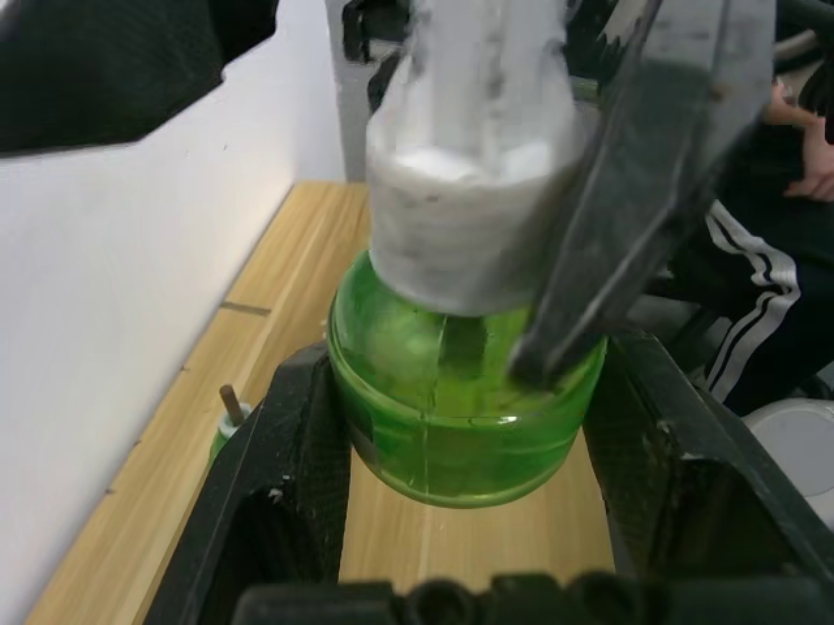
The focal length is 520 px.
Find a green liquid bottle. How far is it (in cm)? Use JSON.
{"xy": [459, 413], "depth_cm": 6.7}
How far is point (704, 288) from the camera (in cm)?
84.5
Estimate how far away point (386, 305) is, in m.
0.07
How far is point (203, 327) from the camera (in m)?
0.43
